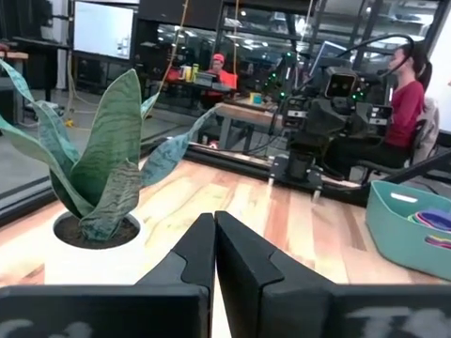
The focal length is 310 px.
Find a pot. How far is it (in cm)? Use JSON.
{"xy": [76, 266], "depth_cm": 26.8}
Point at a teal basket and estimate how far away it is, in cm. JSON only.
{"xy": [400, 235], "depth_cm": 45.0}
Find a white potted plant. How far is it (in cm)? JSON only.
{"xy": [98, 236], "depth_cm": 29.2}
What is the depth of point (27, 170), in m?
2.46
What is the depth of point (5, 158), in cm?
263.5
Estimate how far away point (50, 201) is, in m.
0.47
